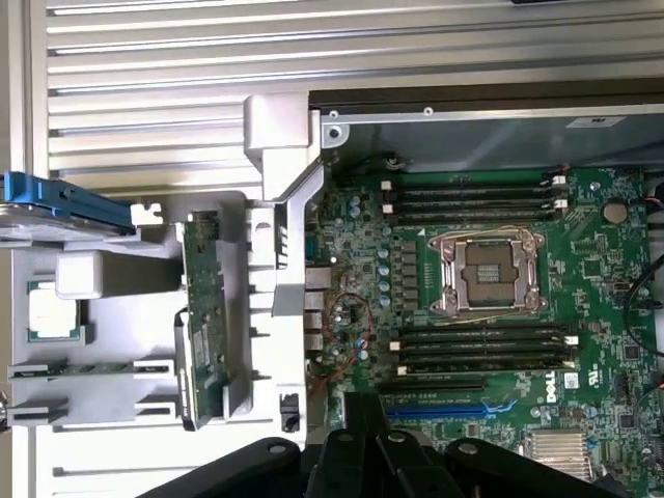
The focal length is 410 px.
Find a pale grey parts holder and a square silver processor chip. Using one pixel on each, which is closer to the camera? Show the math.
Pale grey parts holder: at (104, 280), depth ≈ 24.0 cm
Square silver processor chip: at (52, 311), depth ≈ 35.9 cm
Depths: 24.0 < 35.9
Closer: pale grey parts holder
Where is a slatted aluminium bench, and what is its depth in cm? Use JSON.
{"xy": [156, 73], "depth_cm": 39.4}
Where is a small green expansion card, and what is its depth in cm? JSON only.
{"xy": [203, 311], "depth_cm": 31.2}
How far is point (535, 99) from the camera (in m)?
0.212
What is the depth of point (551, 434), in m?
0.344
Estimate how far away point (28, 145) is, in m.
0.393
